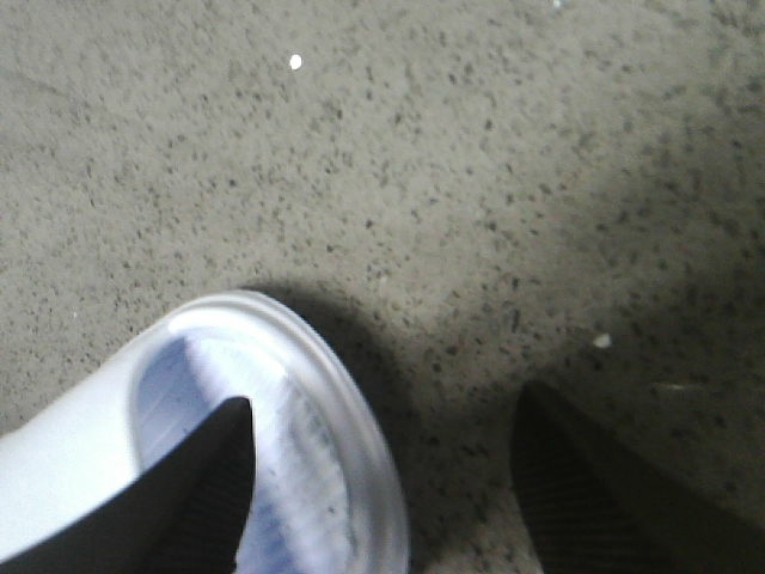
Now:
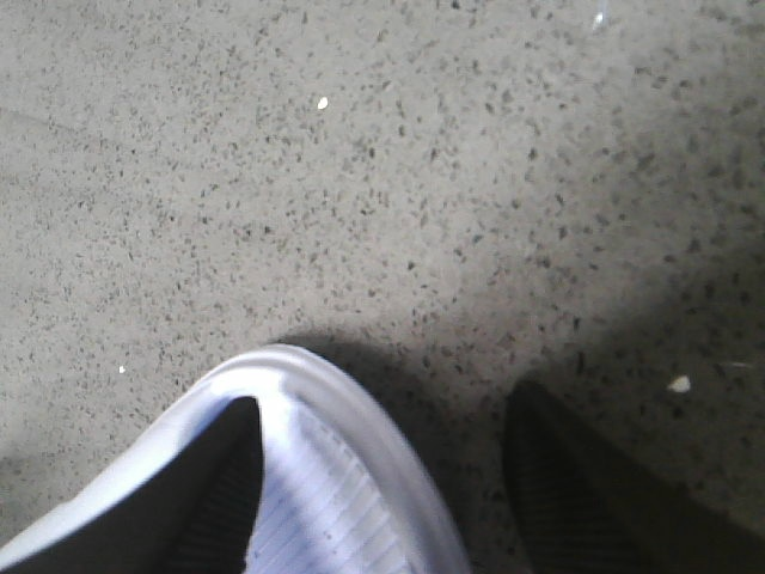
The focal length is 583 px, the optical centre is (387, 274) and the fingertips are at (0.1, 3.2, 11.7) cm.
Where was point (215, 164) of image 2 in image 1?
[185, 116]
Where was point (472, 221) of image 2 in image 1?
[429, 185]
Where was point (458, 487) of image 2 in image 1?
[398, 432]
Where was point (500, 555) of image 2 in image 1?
[431, 495]
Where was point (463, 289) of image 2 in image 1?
[416, 248]
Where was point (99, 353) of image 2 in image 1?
[53, 297]
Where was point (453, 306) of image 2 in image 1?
[406, 264]
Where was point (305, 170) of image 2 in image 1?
[274, 127]
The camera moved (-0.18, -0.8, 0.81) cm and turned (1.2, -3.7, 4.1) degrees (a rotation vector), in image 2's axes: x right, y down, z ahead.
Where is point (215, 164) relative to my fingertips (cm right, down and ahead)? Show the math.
In image 1: (185, 116)
Lens distortion: small
Corrected for the turn = (185, 116) rotated by (-1.2, 3.7, -4.1) degrees = (217, 145)
Disparity in y = 145 - 164 = -19 px
Pixels from centre = 145 - 274 = -129 px
Depth = (focal length * move down - pixels from centre * move ahead) / disparity = (583 * (-0.8) - (-129) * 0.81) / (-19) = (-466.4 - (-104.49)) / (-19) = -361.91 / (-19) = 19.0 cm
Right of the camera = (x - centre x) * depth / focal length = (215 - 387) * 19.0 / 583 = -5.6 cm
Down from the camera = (y - centre y) * depth / focal length = (164 - 274) * 19.0 / 583 = -3.6 cm
Offset = (right, down, depth) - fingertips = (-5.6, -3.6, 19.0) - (0.1, 3.2, 11.7) = (-5.7, -6.8, 7.3) cm
If I closed now, would that point be between the fingertips? no
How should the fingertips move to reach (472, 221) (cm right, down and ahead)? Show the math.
In image 1: (429, 185)
Lens distortion: small
Corrected for the turn = (429, 185) rotated by (-1.2, 3.7, -4.1) degrees = (461, 193)
Disparity in y = 193 - 221 = -28 px
Pixels from centre = 193 - 274 = -81 px
Depth = (focal length * move down - pixels from centre * move ahead) / disparity = (583 * (-0.8) - (-81) * 0.81) / (-28) = (-466.4 - (-65.61)) / (-28) = -400.79 / (-28) = 14.3 cm
Right of the camera = (x - centre x) * depth / focal length = (472 - 387) * 14.3 / 583 = 2.1 cm
Down from the camera = (y - centre y) * depth / focal length = (221 - 274) * 14.3 / 583 = -1.3 cm
Offset = (right, down, depth) - fingertips = (2.1, -1.3, 14.3) - (0.1, 3.2, 11.7) = (2.0, -4.5, 2.6) cm
If I closed now, would that point be between the fingertips? no
